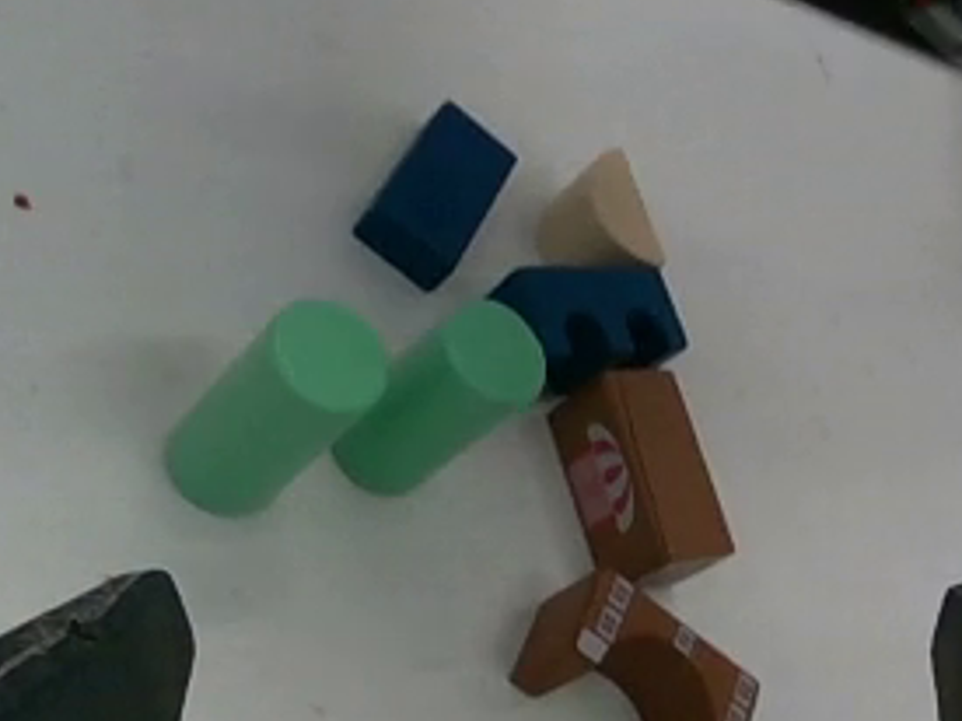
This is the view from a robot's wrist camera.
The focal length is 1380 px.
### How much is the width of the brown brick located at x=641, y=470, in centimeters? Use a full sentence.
For the brown brick located at x=641, y=470, the width is 4.1 cm.

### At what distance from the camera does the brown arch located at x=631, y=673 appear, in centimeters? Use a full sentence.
The range from the camera to the brown arch located at x=631, y=673 is 38.4 cm.

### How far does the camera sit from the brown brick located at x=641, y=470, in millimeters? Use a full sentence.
The range from the camera to the brown brick located at x=641, y=470 is 391 mm.

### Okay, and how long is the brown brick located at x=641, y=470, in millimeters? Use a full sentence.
The span of the brown brick located at x=641, y=470 along its longest direction is 63 mm.

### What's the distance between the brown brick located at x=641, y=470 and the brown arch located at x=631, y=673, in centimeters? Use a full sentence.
The distance of the brown brick located at x=641, y=470 from the brown arch located at x=631, y=673 is about 5.7 cm.

